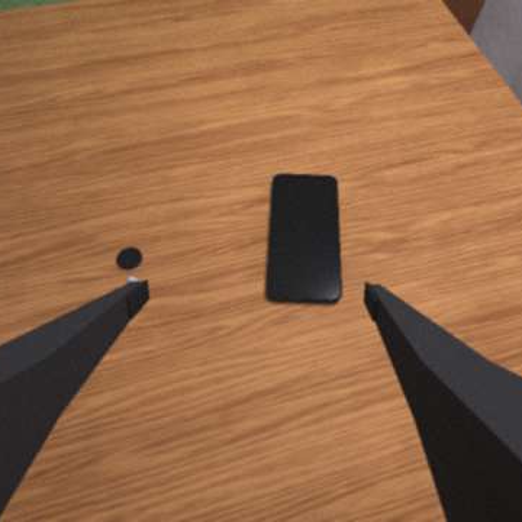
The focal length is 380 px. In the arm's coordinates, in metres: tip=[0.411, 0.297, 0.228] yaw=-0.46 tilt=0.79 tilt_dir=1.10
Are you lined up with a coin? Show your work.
Coin: at (129, 258)
Going straight down, the gripper lands at: (269, 384)
Gap right in the picture: about -0.135 m
Gap up in the picture: about 0.112 m
Picture right, in the arm's axes = (cos(yaw), sin(yaw)) = (cos(-0.46), sin(-0.46)) = (0.896, -0.444)
Picture up, in the arm's axes = (-sin(yaw), cos(yaw)) = (0.444, 0.896)
Move = gap right * picture right + gap up * picture up = -0.135 * (0.896, -0.444) + 0.112 * (0.444, 0.896) = (-0.071, 0.160) m
New position = tip + move = (0.411, 0.297) + (-0.071, 0.160) = (0.340, 0.457) m
Distance to move = sqrt((-0.071)^2 + 0.160^2) = 0.175 m
Lined up (within 0.02 m)? 0.175 >= 0.02, so no
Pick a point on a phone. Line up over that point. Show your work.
Phone: at (305, 239)
Going straight down, the gripper lands at: (269, 384)
Gap right in the picture: about 0.030 m
Gap up in the picture: about 0.132 m
Picture right, in the arm's axes = (cos(yaw), sin(yaw)) = (cos(-0.46), sin(-0.46)) = (0.896, -0.444)
Picture up, in the arm's axes = (-sin(yaw), cos(yaw)) = (0.444, 0.896)
Move = gap right * picture right + gap up * picture up = 0.030 * (0.896, -0.444) + 0.132 * (0.444, 0.896) = (0.085, 0.105) m
New position = tip + move = (0.411, 0.297) + (0.085, 0.105) = (0.496, 0.402) m
Distance to move = sqrt(0.085^2 + 0.105^2) = 0.135 m
Already lined up (within 0.02 m)? 0.135 >= 0.02, so no
